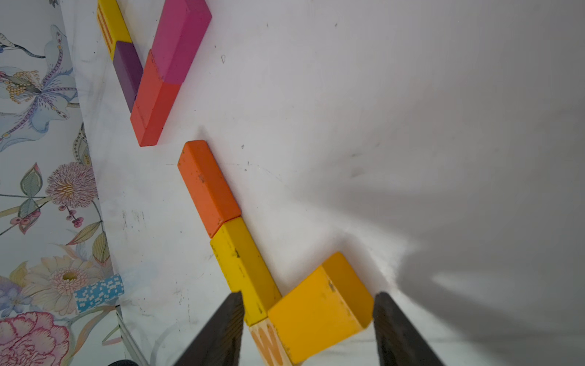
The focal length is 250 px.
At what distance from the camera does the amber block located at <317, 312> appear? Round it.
Roughly 12cm.
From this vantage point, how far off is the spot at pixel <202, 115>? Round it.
Roughly 18cm.
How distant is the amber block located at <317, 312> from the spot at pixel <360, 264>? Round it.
Roughly 3cm.
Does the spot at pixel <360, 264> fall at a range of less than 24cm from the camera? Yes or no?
Yes.
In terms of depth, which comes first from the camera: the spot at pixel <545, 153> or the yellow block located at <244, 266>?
The spot at pixel <545, 153>.
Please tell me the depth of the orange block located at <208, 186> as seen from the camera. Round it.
Roughly 16cm.
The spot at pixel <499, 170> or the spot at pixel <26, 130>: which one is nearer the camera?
The spot at pixel <499, 170>.
